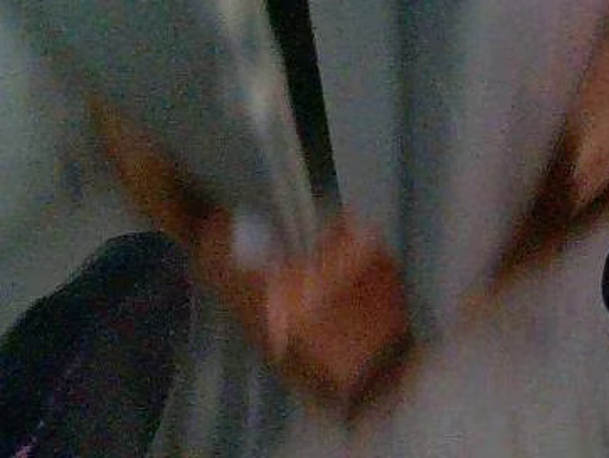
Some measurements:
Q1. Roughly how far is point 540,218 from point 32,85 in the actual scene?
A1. 694 millimeters.

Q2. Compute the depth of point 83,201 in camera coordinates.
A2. 975 millimeters.

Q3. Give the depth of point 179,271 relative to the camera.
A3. 105 millimeters.

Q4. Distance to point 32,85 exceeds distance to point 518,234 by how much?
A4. 127 millimeters.

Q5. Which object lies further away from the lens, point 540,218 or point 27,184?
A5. Point 27,184.

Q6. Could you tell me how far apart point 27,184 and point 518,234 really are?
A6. 708 millimeters.

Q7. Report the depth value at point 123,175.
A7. 974 millimeters.

